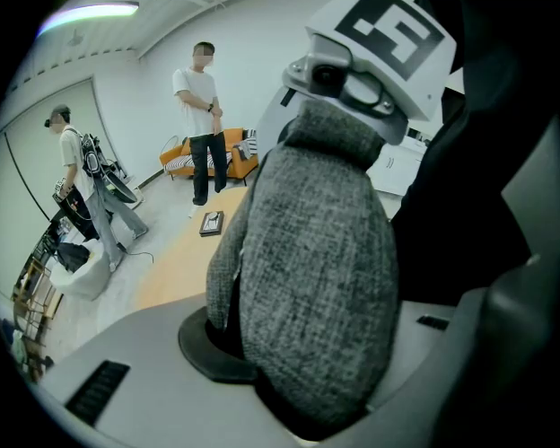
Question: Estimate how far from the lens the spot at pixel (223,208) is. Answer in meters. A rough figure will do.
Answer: 0.79 meters

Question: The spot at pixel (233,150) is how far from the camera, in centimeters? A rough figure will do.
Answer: 142 centimeters

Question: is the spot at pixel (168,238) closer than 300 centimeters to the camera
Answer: Yes

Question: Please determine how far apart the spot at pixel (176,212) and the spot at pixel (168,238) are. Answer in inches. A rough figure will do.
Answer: 17 inches

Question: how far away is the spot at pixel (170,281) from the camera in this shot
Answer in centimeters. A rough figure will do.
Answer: 49 centimeters

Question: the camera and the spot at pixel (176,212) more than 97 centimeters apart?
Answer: Yes

